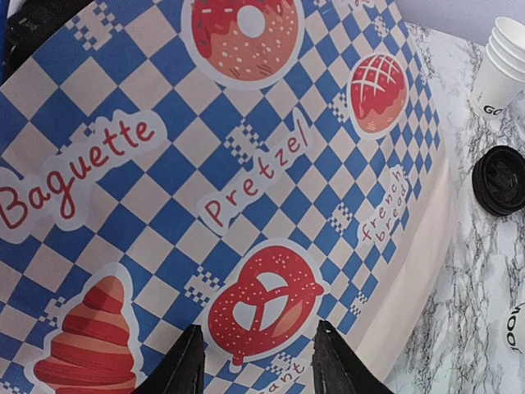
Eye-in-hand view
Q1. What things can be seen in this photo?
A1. A checkered sheet or bag with bakery pictures, white cups, a round black item and dark gripper tips on a marbled surface.

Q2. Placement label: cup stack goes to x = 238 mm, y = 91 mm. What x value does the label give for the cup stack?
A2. 238 mm

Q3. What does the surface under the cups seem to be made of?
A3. Marble or a marble-look material

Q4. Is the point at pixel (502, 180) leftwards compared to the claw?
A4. No

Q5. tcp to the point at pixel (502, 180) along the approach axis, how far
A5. 19.7 centimeters

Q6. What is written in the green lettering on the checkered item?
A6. The lettering is red, not green, and it reads Baguette, Pretzel and french bread.

